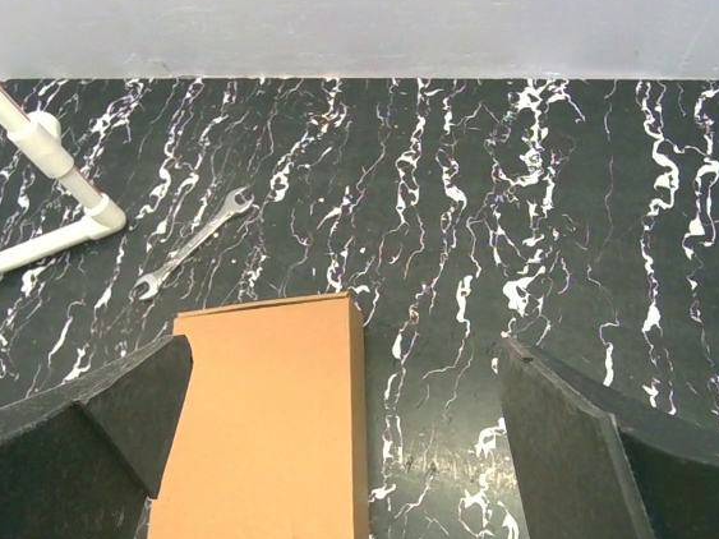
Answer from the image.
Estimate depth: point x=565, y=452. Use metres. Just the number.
0.099

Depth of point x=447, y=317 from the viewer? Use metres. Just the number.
0.560

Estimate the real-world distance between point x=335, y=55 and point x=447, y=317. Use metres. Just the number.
0.389

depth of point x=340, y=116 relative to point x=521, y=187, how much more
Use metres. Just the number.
0.111

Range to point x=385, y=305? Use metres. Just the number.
0.583

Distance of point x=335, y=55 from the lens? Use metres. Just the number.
0.730

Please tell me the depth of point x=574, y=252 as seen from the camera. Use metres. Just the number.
0.560

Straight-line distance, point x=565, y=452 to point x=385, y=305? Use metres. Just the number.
0.484

